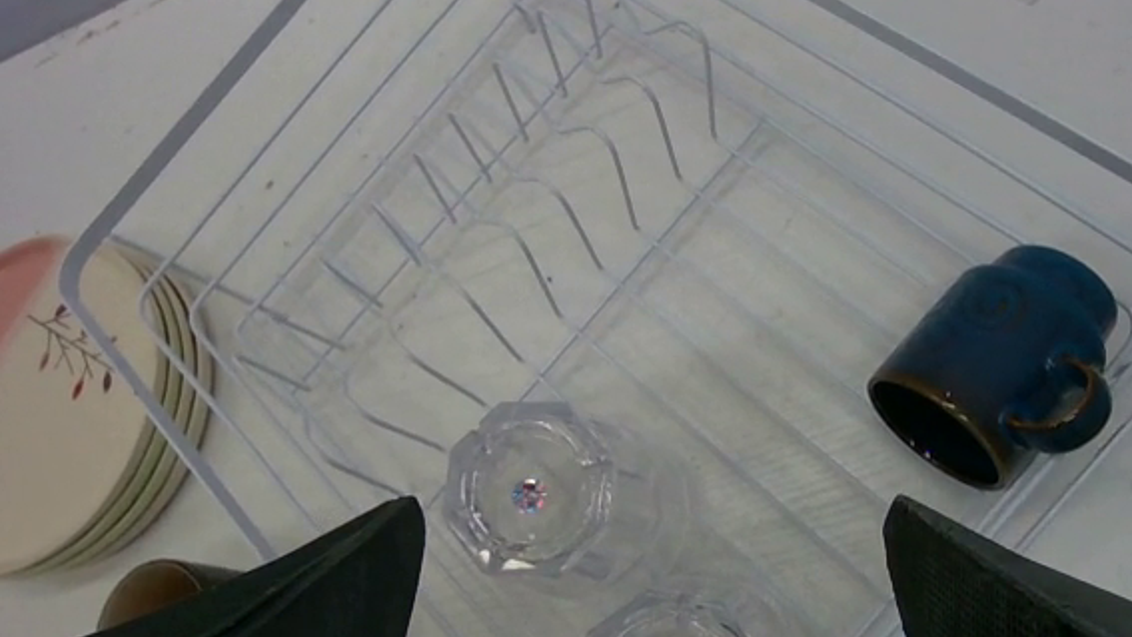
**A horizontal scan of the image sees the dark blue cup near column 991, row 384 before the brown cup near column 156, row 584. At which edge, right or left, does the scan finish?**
left

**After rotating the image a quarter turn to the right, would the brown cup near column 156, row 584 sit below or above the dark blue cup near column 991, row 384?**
above

